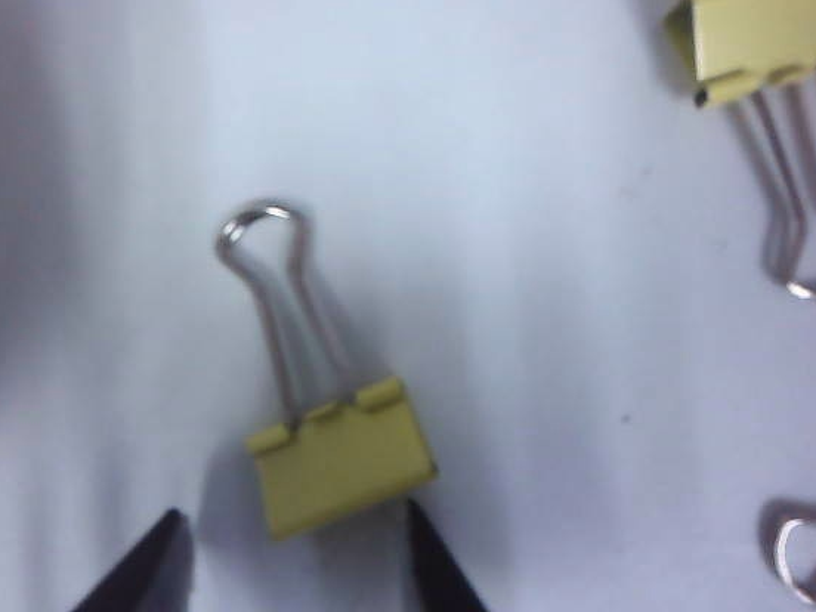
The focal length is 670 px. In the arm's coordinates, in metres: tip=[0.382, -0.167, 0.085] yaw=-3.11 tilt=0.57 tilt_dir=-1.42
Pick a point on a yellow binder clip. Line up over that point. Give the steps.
Yellow binder clip: at (346, 456)
Where the gripper would land: (295, 527)
Offset right in the picture ~ 0.006 m
Offset up in the picture ~ 0.011 m
Picture right, in the arm's axes = (cos(yaw), sin(yaw)) = (cos(-3.11), sin(-3.11)) = (-1.000, -0.032)
Picture up, in the arm's axes = (-sin(yaw), cos(yaw)) = (0.032, -1.000)
Move = offset right * picture right + offset up * picture up = 0.006 * (-1.000, -0.032) + 0.011 * (0.032, -1.000) = (-0.006, -0.011) m
New position = tip + move = (0.382, -0.167) + (-0.006, -0.011) = (0.376, -0.178) m
Length of the move = sqrt((-0.006)**2 + (-0.011)**2) = 0.013 m
Lined up before moving (within 0.02 m)? 0.013 < 0.02, so yes
